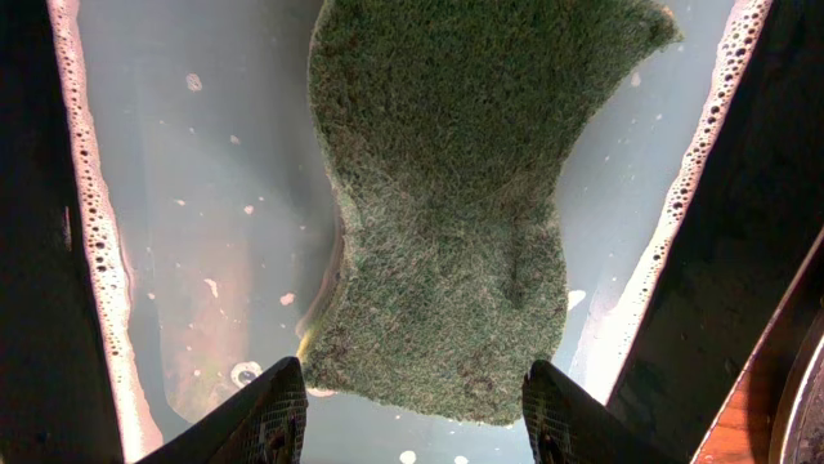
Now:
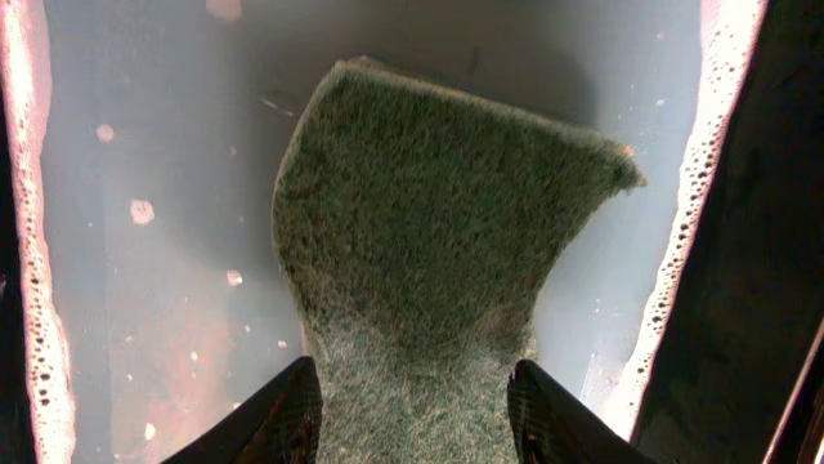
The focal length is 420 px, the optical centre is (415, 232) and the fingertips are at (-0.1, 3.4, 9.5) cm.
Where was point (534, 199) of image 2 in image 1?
[567, 59]
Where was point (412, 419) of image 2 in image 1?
[439, 278]
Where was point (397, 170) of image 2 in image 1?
[431, 23]
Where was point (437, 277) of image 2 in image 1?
[467, 135]
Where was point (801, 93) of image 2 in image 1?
out of view
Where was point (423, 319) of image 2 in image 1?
[453, 179]
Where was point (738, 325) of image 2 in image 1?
[759, 200]
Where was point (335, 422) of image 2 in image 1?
[366, 284]
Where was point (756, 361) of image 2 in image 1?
[772, 232]
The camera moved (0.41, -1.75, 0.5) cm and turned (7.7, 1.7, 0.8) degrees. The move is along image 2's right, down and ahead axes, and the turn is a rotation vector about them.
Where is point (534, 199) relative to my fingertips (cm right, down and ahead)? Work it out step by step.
Same point in image 1: (567, 59)
Lens distortion: small
With the camera's turn undone = (567, 59) rotated by (-7.7, -1.7, -0.8) degrees = (545, 121)
Shift in y = 121 − 199 = -78 px
Pixels from centre = 121 − 232 = -111 px
Depth = (focal length × move down − pixels from centre × move ahead) / shift = (420 × (-1.75) − (-111) × 0.5) / (-78) = (-735 − (-55.5)) / (-78) = -679.5 / (-78) = 8.7 cm
Right of the camera = (x − centre x) × depth / focal length = (534 − 415) × 8.7 / 420 = 2.5 cm
Down from the camera = (y − centre y) × depth / focal length = (199 − 232) × 8.7 / 420 = -0.7 cm
From the fingertips = (right, down, depth) − fingertips = (2.5, -0.7, 8.7) − (-0.1, 3.4, 9.5) = (2.6, -4.1, -0.8) cm
Between the fingers? no
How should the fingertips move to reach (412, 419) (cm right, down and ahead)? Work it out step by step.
Same point in image 1: (439, 278)
Lens distortion: small
With the camera's turn undone = (439, 278) rotated by (-7.7, -1.7, -0.8) degrees = (428, 336)
Shift in y = 336 − 419 = -83 px
Pixels from centre = 336 − 232 = 104 px
Depth = (focal length × move down − pixels from centre × move ahead) / shift = (420 × (-1.75) − 104 × 0.5) / (-83) = (-735 − 52) / (-83) = -787 / (-83) = 9.5 cm
Right of the camera = (x − centre x) × depth / focal length = (412 − 415) × 9.5 / 420 = -0.1 cm
Down from the camera = (y − centre y) × depth / focal length = (419 − 232) × 9.5 / 420 = 4.2 cm
From the fingertips = (right, down, depth) − fingertips = (-0.1, 4.2, 9.5) − (-0.1, 3.4, 9.5) = (0.0, 0.8, 0.0) cm
Between the fingers? yes
